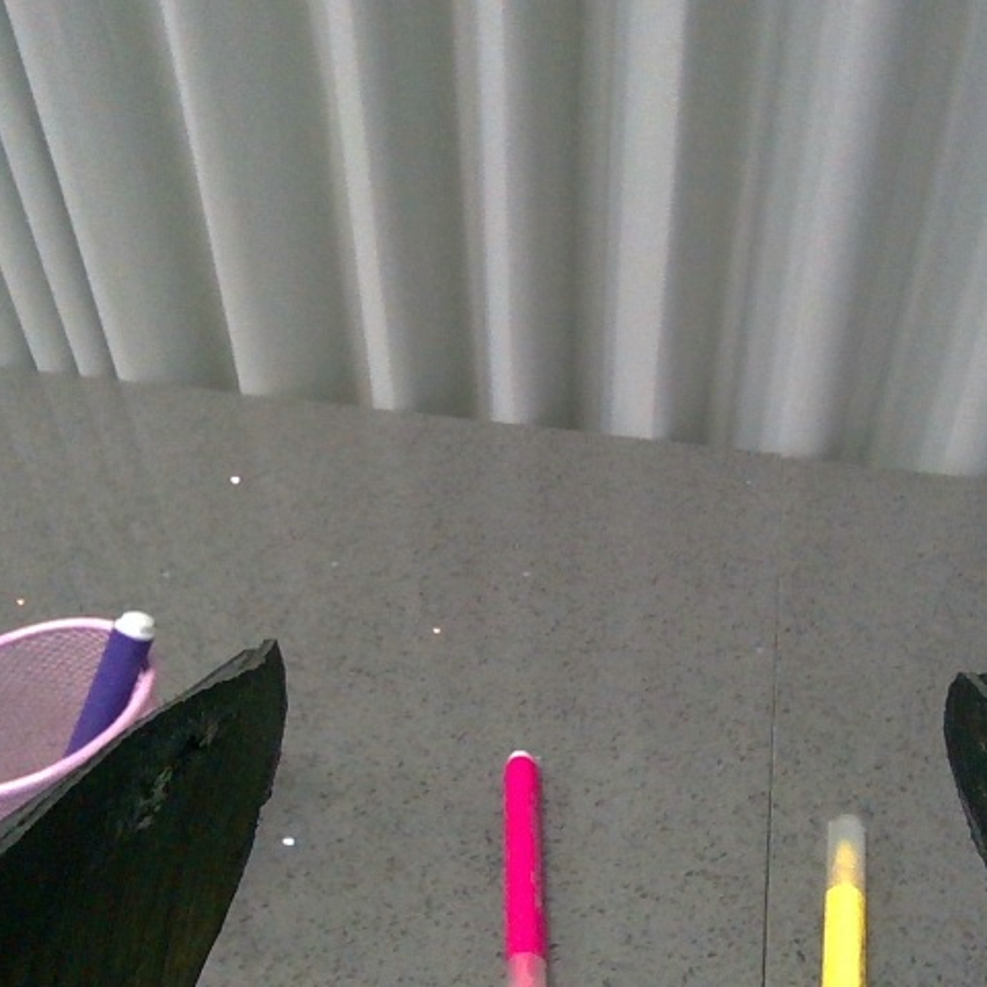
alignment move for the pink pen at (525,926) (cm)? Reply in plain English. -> Go 1.8 centimetres left and 22.7 centimetres down.
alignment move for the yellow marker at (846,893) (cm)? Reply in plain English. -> Go 11.0 centimetres right and 22.8 centimetres down.
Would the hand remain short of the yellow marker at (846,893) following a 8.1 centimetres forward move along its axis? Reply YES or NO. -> YES
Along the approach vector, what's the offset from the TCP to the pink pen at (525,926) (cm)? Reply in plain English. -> About 11.4 centimetres along the axis.
